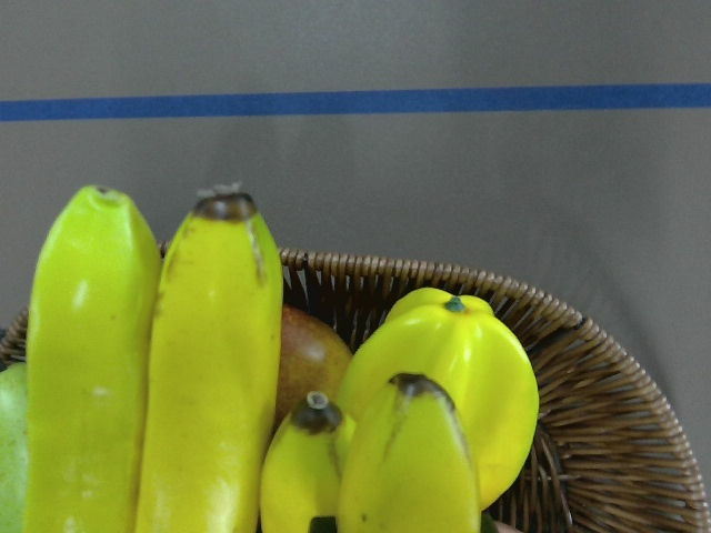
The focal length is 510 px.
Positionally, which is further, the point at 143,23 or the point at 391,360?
the point at 143,23

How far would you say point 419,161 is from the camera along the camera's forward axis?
0.771 ft

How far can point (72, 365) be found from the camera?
14.0 cm

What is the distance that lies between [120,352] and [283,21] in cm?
17.1

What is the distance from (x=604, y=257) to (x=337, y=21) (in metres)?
0.16

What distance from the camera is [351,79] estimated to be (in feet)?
0.77

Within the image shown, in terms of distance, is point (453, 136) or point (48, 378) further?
point (453, 136)

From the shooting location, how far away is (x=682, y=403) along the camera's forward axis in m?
0.23

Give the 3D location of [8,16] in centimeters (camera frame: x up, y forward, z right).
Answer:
(12.4, 25.4, -17.4)

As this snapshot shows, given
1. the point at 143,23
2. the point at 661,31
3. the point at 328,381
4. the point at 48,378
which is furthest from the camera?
the point at 143,23

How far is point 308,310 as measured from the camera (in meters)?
0.23

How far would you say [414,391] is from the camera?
0.12 meters

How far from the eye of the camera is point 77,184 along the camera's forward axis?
25.6 centimetres

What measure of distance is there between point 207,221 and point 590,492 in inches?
7.81

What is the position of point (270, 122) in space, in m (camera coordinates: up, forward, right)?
(0.067, 0.242, -0.040)

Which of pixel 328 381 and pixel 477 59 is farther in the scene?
pixel 477 59

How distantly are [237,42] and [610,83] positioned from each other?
170 mm

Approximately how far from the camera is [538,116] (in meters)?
0.23

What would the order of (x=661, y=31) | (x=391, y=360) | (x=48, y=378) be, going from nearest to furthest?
(x=48, y=378), (x=391, y=360), (x=661, y=31)

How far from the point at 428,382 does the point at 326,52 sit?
17.3 centimetres

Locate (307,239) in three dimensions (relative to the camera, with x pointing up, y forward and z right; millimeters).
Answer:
(12, 244, -23)

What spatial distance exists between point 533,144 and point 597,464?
14.0 cm

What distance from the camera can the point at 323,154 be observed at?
24.0 cm
